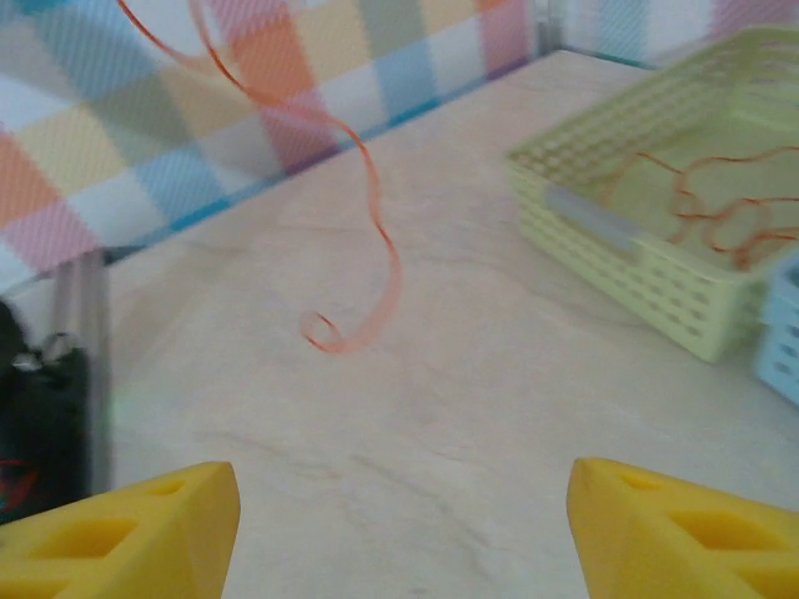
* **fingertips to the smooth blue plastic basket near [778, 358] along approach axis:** 158 mm
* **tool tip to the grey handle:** 256 mm
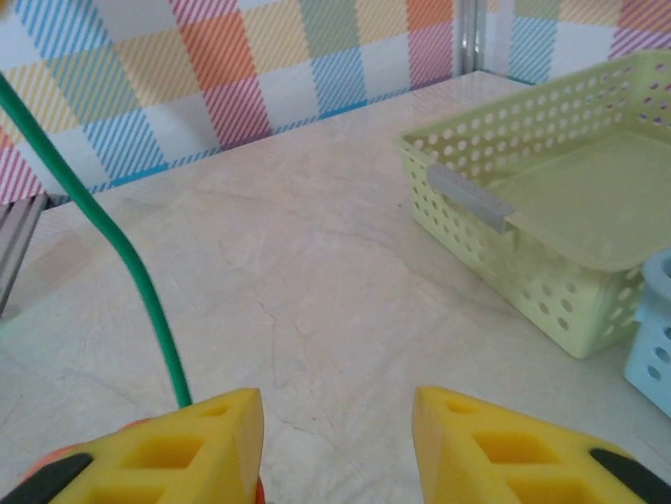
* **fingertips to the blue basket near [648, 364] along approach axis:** 94 mm
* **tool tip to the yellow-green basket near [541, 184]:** 371 mm
